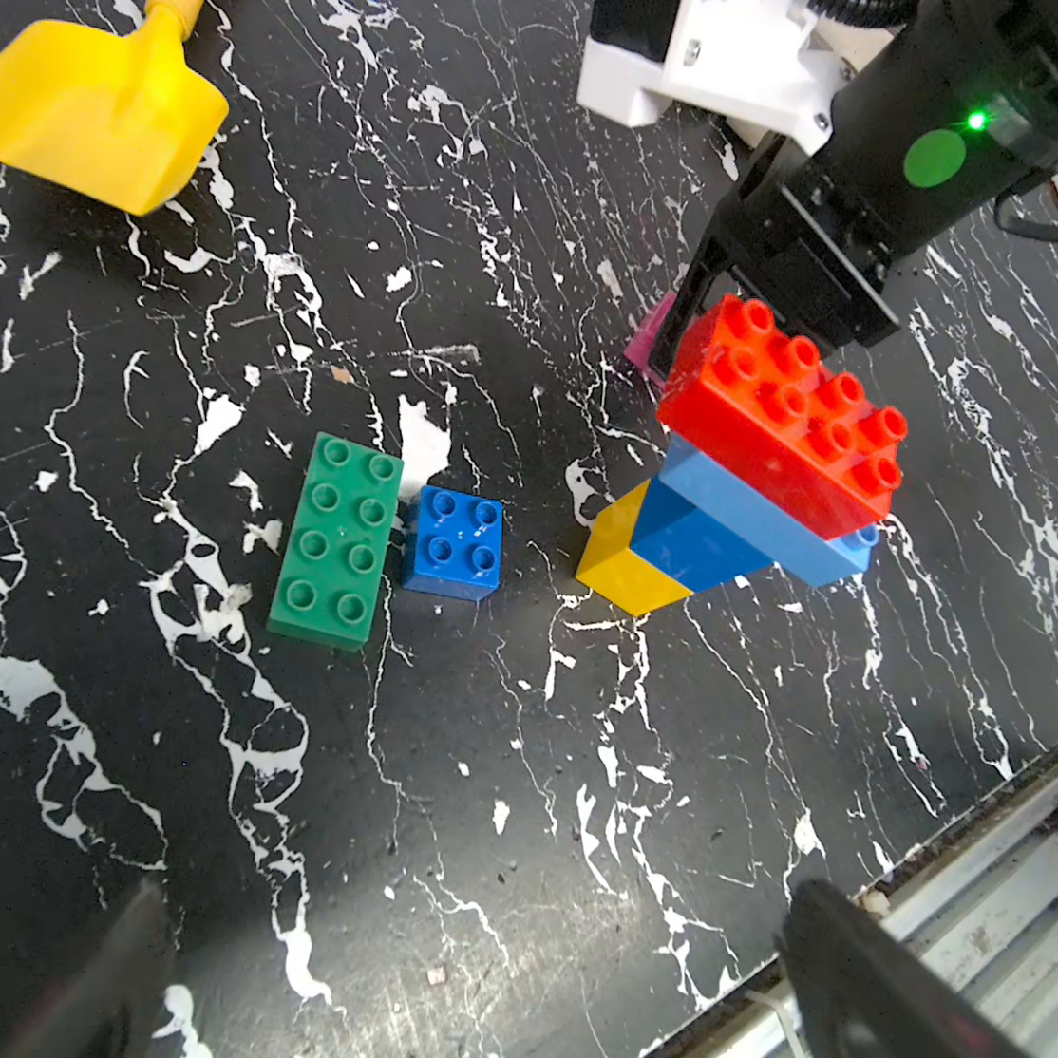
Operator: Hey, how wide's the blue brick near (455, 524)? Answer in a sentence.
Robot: For the blue brick near (455, 524), the width is 33mm.
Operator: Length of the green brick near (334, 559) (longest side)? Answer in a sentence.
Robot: The span of the green brick near (334, 559) along its longest direction is 64mm.
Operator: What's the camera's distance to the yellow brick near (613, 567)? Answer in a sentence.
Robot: The distance from the camera to the yellow brick near (613, 567) is 242mm.
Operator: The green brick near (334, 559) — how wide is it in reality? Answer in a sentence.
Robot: From the image, the width of the green brick near (334, 559) is estimated at 31mm.
